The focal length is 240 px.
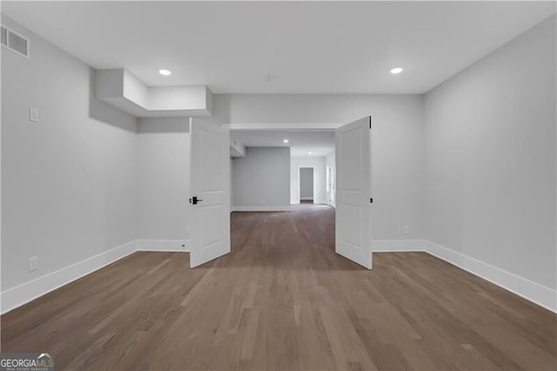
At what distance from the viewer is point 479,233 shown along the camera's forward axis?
2908mm

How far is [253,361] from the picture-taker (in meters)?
1.52

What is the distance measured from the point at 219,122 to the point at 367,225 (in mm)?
2813

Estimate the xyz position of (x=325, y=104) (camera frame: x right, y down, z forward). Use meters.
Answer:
(0.80, -1.35, 3.96)

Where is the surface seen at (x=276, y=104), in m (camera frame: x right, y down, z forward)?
(-0.04, -1.35, 3.95)

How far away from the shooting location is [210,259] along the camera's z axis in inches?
139

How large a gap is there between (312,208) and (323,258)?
23.3 ft

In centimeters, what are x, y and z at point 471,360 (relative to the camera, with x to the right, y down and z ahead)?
(125, 113, 153)

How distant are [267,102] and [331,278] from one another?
2860 millimetres

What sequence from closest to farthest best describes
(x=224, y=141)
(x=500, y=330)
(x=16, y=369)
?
(x=16, y=369) < (x=500, y=330) < (x=224, y=141)

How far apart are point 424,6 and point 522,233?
240 cm

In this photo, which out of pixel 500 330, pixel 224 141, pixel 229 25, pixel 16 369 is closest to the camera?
pixel 16 369

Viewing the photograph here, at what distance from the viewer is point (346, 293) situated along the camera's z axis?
8.15 feet

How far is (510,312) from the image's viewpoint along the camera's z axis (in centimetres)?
209

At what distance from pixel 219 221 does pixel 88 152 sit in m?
1.94

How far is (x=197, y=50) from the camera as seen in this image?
268 cm

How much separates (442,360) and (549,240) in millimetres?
1686

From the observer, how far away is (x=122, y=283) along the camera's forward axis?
2736 millimetres

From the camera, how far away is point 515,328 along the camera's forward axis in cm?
185

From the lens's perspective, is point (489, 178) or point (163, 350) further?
point (489, 178)

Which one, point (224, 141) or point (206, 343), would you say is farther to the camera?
point (224, 141)

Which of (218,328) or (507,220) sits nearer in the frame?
(218,328)

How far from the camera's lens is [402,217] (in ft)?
13.0
